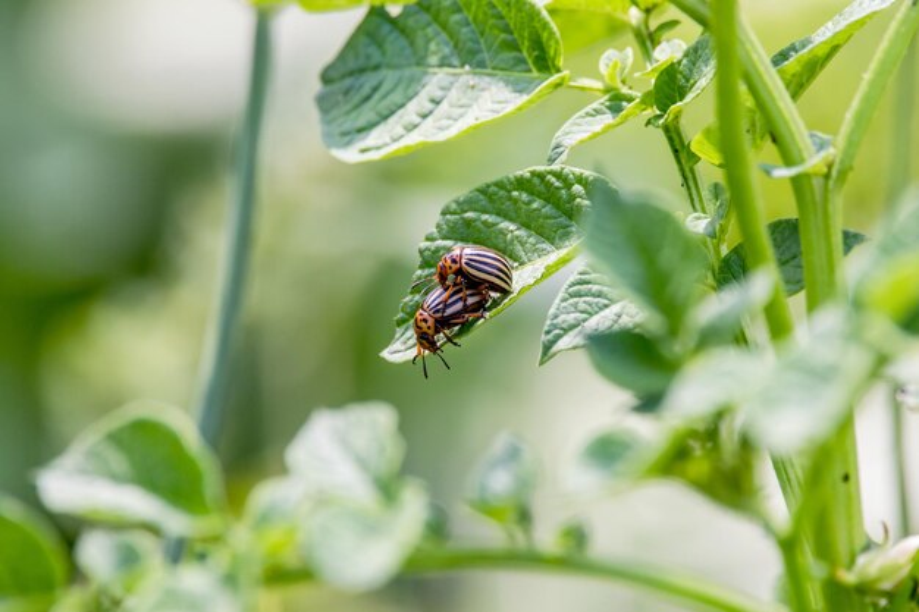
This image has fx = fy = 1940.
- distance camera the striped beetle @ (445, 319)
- about 22.4 cm
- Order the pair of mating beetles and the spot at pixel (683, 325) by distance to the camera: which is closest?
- the spot at pixel (683, 325)
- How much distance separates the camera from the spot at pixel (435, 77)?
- about 19.9 cm
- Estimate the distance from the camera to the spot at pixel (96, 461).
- about 17.4 cm
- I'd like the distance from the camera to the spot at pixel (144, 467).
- about 17.2 cm
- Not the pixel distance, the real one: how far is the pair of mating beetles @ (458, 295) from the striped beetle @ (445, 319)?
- about 1.0 cm
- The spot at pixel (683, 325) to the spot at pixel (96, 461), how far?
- about 5.5 cm
